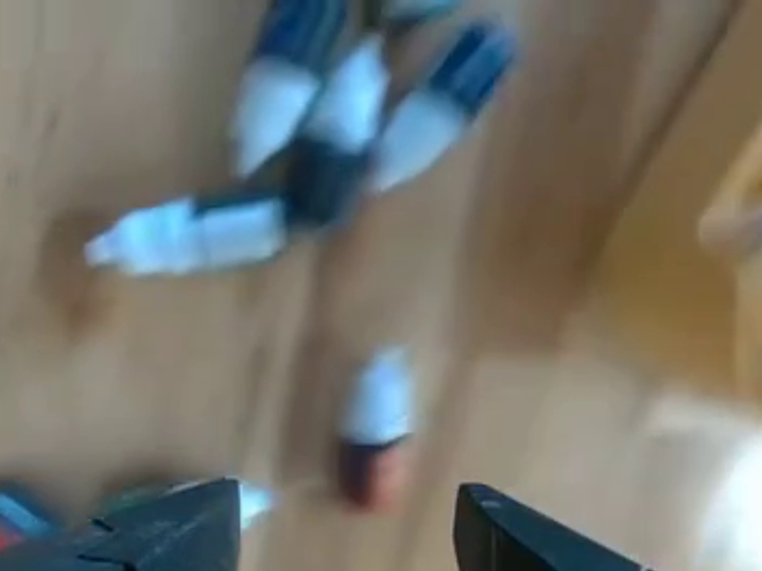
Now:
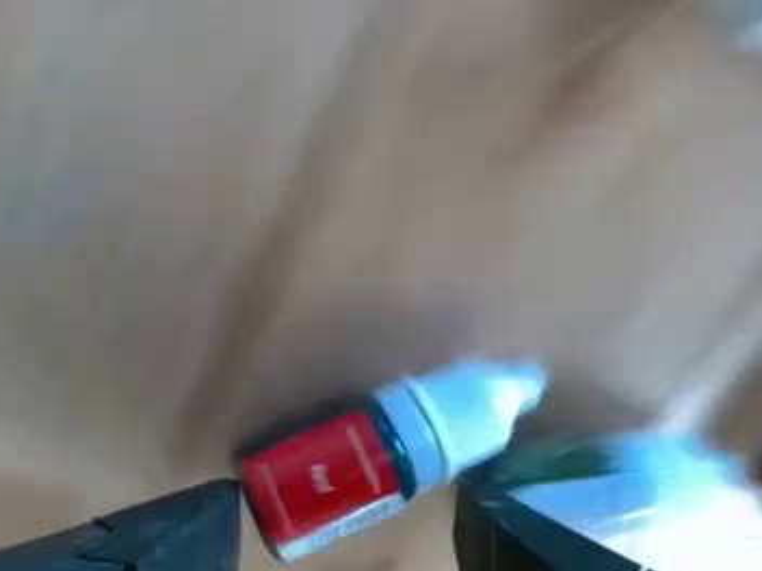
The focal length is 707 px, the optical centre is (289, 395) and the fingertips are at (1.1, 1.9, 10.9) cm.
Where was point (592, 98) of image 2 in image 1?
[91, 319]
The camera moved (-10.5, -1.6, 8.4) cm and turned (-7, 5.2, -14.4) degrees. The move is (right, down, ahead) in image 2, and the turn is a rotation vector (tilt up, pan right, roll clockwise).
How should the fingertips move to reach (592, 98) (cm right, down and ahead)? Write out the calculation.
Match in image 1: (91, 319)
Lens distortion: small
Corrected for the turn = (91, 319) rotated by (7, -5.2, 14.4) degrees = (52, 169)
Parallax in x = 52 - 592 = -540 px
Pixels from centre = 52 - 289 = -237 px
Depth = (focal length × move right - pixels from centre × move ahead) / parallax = (707 × (-10.5) - (-237) × 8.4) / (-540) = (-7423.5 - (-1990.8)) / (-540) = -5432.7 / (-540) = 10.1 cm
Right of the camera = (x - centre x) × depth / focal length = (592 - 289) × 10.1 / 707 = 4.3 cm
Down from the camera = (y - centre y) × depth / focal length = (98 - 395) × 10.1 / 707 = -4.2 cm
From the fingertips = (right, down, depth) - fingertips = (4.3, -4.2, 10.1) - (1.1, 1.9, 10.9) = (3.2, -6.1, -0.8) cm
Between the fingers? no
